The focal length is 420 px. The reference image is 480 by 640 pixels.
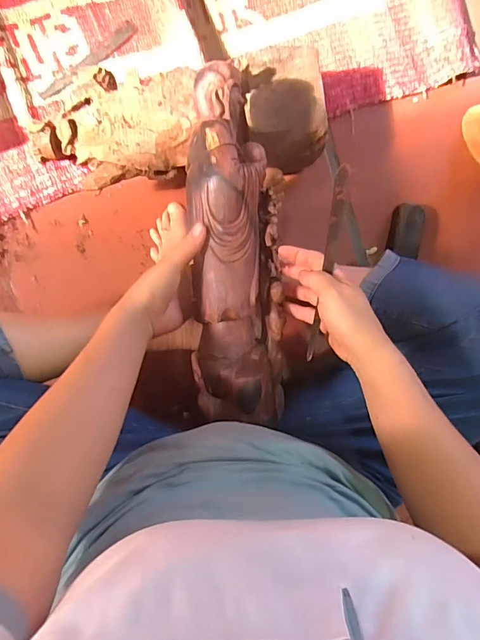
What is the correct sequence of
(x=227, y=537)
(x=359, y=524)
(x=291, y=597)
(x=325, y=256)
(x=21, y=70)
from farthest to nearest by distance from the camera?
(x=21, y=70), (x=325, y=256), (x=359, y=524), (x=227, y=537), (x=291, y=597)

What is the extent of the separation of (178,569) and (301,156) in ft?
1.64

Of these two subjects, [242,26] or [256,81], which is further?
[242,26]

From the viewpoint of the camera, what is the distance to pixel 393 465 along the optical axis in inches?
14.70

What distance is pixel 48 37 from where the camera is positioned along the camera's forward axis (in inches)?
23.39

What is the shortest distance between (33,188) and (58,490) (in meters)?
0.46

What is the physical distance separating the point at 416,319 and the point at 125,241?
0.41 meters

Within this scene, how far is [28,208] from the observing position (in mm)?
595

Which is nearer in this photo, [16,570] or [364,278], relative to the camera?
[16,570]

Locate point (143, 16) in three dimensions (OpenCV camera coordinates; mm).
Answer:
(-139, -437, 607)

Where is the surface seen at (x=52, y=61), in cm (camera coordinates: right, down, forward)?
(-26.4, -36.5, 59.5)

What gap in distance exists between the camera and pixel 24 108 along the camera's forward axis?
586mm

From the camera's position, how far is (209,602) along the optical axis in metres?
0.17

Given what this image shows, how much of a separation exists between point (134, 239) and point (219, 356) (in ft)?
0.84

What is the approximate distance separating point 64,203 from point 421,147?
1.773 feet

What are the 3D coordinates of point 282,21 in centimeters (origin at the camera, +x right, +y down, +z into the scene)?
(6.3, -44.1, 62.2)

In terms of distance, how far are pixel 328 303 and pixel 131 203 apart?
0.36m

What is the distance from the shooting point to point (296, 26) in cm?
62.4

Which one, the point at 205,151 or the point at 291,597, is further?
the point at 205,151

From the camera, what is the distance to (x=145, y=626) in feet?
0.53

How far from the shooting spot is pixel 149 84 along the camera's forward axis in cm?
52.6

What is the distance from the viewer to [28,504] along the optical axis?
10.59 inches

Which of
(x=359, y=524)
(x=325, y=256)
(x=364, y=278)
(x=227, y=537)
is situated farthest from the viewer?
(x=364, y=278)
